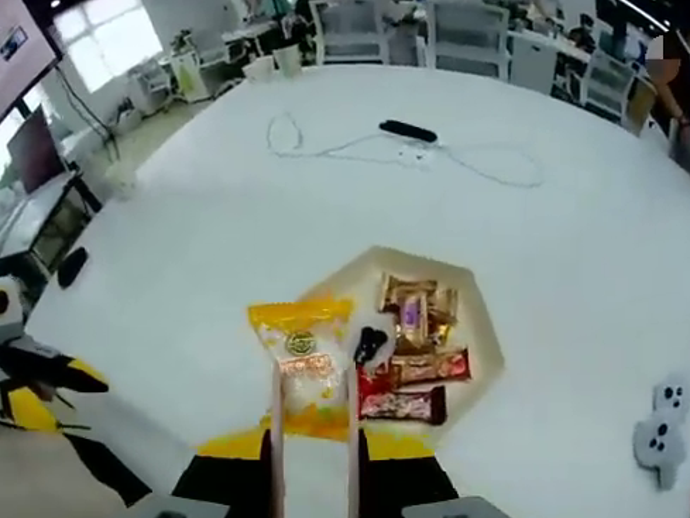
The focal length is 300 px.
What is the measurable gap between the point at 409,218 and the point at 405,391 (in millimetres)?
235

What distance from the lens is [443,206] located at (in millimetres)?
412

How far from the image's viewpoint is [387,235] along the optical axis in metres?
0.390

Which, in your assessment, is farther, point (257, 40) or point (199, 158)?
point (257, 40)

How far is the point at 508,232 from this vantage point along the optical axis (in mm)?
374

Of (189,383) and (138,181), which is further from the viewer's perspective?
(138,181)

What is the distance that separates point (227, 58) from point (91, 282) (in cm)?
333.7

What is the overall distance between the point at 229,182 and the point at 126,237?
23.9 centimetres

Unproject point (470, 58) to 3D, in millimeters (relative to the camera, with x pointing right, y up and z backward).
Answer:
(750, 1174, -1336)

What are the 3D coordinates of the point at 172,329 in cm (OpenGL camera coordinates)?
(-22.5, -8.9, -33.6)

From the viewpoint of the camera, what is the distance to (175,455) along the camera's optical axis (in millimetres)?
236

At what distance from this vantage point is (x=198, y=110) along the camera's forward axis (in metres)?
2.959

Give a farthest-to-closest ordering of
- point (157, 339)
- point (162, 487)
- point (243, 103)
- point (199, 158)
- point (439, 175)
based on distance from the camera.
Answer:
point (243, 103), point (199, 158), point (439, 175), point (157, 339), point (162, 487)

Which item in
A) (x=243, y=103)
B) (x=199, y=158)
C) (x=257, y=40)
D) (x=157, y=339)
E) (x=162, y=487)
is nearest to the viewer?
(x=162, y=487)

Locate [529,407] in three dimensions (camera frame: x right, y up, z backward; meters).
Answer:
(0.195, -0.143, -0.236)

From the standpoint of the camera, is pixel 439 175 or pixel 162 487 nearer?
pixel 162 487

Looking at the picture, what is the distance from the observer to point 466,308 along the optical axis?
0.300m

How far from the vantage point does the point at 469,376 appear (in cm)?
25.4

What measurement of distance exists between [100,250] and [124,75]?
458.4 centimetres

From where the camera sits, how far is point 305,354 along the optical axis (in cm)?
13.6

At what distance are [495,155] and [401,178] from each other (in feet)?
0.669

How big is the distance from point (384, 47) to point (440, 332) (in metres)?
2.091

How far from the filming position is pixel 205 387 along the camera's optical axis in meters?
0.286
